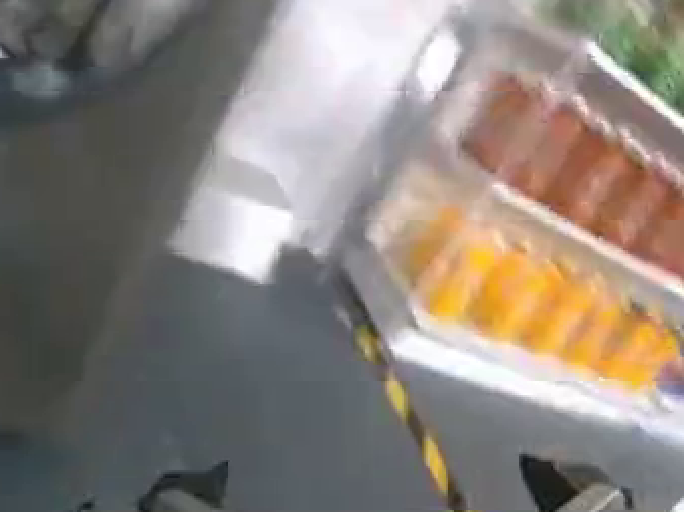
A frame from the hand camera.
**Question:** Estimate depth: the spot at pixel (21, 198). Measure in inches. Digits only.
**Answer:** 23.3

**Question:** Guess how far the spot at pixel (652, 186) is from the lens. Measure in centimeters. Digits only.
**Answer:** 147.1

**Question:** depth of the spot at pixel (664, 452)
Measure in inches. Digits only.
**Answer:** 76.9

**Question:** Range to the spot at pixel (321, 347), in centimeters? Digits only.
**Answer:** 134.0

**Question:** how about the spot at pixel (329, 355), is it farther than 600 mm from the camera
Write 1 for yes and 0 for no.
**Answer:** 1

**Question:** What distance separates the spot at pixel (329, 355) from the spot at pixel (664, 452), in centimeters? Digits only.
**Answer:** 124.2

